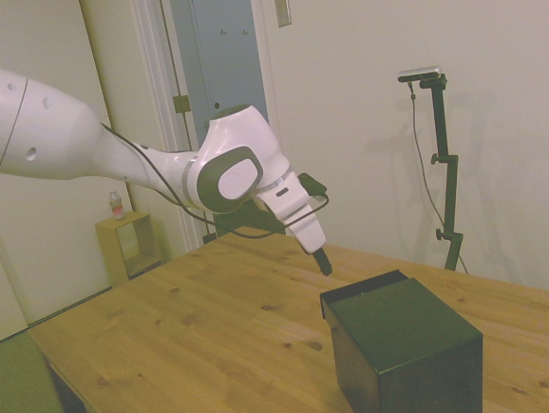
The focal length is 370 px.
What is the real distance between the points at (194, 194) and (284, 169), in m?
0.15
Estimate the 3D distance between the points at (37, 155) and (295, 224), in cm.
34.8
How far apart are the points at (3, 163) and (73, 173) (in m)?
0.07
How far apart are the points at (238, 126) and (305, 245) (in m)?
0.22
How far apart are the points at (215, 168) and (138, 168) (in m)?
0.14
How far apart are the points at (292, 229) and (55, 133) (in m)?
0.34
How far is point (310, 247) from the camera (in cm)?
60.6
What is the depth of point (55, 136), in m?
0.40
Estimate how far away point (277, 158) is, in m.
0.61
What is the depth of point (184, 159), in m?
0.59
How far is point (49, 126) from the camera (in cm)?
39.3
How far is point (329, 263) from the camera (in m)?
0.69
